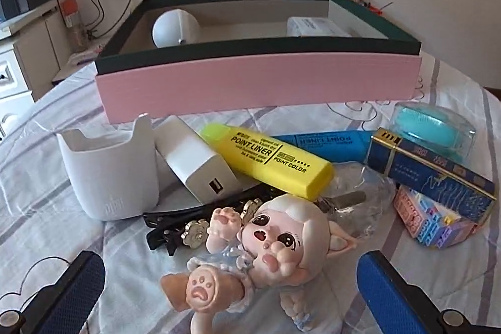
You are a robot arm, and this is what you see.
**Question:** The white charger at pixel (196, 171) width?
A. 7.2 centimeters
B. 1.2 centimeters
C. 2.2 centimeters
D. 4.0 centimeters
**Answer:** C

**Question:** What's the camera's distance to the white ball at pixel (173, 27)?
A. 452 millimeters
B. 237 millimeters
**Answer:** B

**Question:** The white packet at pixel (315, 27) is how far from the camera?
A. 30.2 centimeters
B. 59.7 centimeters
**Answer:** A

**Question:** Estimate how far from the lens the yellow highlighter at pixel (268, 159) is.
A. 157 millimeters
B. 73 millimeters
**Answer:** A

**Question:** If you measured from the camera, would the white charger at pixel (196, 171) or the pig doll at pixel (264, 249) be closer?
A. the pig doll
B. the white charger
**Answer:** A

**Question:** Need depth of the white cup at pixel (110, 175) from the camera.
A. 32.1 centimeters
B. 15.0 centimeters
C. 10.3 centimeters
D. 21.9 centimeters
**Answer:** B

